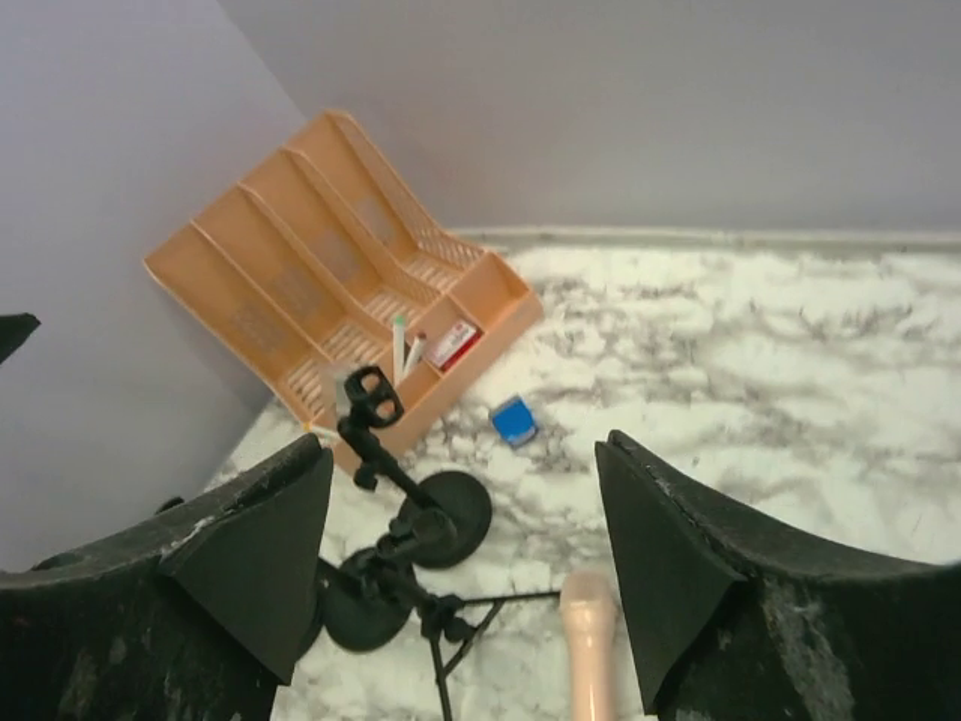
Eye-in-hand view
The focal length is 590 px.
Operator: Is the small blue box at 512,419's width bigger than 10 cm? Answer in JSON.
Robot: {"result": false}
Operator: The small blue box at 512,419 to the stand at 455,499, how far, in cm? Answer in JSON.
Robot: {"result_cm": 10.9}
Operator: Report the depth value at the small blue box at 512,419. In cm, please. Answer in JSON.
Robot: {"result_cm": 66.8}
